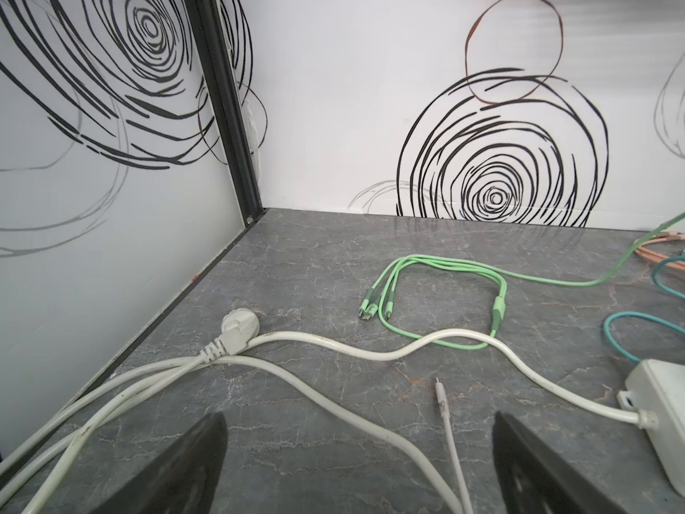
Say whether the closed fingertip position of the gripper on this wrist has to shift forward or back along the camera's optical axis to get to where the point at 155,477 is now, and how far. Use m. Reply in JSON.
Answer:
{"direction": "back", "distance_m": 0.027}

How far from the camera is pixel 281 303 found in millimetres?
319

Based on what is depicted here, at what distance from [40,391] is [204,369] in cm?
15.5

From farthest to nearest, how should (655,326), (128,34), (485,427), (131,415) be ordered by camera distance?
(128,34)
(655,326)
(131,415)
(485,427)

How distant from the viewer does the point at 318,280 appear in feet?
1.14

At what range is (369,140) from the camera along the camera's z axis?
478 millimetres

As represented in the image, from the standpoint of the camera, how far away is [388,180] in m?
0.50

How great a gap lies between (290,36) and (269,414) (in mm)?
473

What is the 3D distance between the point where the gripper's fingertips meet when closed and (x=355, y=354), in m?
0.13

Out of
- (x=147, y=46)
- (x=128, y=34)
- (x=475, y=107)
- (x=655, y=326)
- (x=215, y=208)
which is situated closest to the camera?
(x=655, y=326)

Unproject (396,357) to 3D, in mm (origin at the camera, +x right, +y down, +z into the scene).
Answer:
(47, 82, 244)

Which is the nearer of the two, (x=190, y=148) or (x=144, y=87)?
(x=144, y=87)

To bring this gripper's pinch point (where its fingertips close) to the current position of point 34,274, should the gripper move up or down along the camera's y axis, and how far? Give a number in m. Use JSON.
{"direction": "up", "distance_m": 0.038}

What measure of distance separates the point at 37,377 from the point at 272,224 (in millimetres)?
296

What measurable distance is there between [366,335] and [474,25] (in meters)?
0.40

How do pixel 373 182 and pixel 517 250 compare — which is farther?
pixel 373 182

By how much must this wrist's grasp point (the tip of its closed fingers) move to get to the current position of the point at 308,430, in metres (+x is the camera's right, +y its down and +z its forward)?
(-0.029, 0.065, 0.115)

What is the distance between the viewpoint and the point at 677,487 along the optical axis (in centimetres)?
16.1

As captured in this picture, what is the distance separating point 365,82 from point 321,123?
0.09 meters

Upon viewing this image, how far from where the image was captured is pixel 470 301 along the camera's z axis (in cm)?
30.1

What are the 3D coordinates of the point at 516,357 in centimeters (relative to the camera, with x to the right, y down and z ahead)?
(15.0, 8.1, 23.6)

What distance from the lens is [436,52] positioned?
40.0cm

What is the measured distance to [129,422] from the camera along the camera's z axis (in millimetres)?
224

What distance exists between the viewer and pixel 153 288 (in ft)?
1.25

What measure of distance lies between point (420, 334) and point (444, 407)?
0.234ft

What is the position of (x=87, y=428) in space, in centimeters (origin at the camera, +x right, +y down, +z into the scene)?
(-15.7, 9.9, 18.5)
